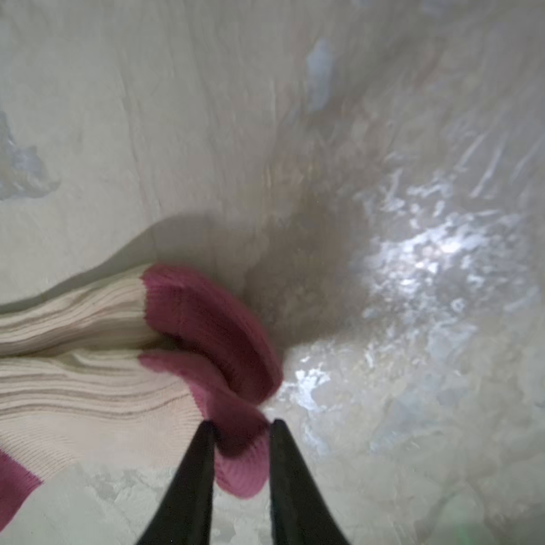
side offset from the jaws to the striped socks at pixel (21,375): 0.109 metres to the left
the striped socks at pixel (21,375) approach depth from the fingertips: 0.051 metres
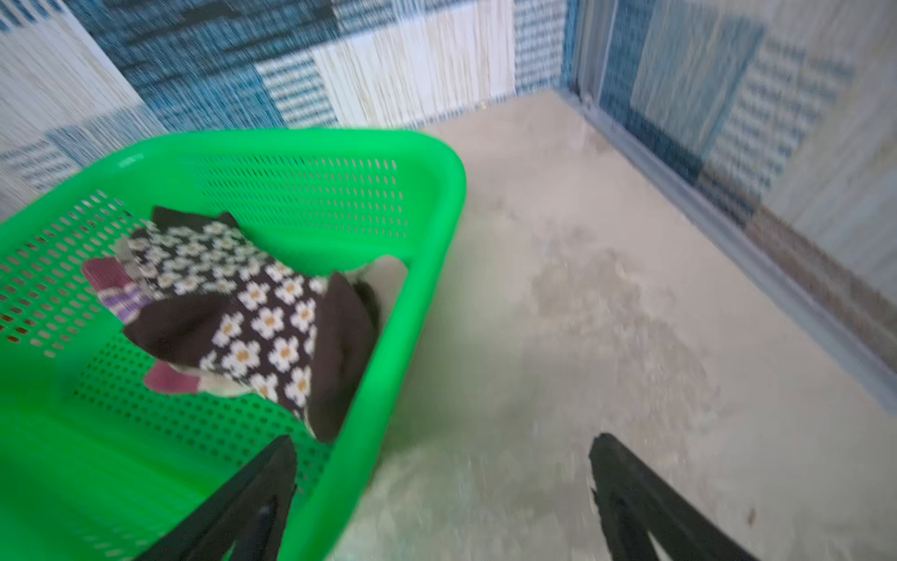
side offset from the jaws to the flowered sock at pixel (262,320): 0.122 metres to the left
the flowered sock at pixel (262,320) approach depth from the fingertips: 0.113 metres
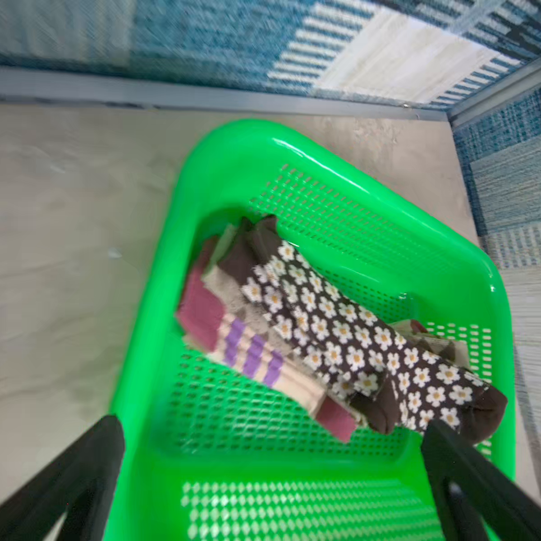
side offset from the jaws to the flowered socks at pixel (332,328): 0.041 metres to the right
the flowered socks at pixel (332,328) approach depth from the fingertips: 0.141 metres
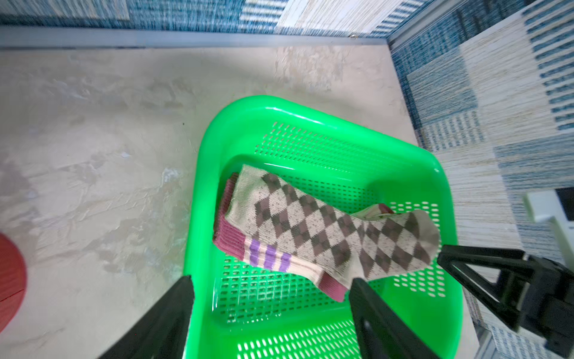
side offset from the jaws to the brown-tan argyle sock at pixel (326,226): 0.059 metres to the right
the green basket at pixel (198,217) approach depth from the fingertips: 0.053 metres
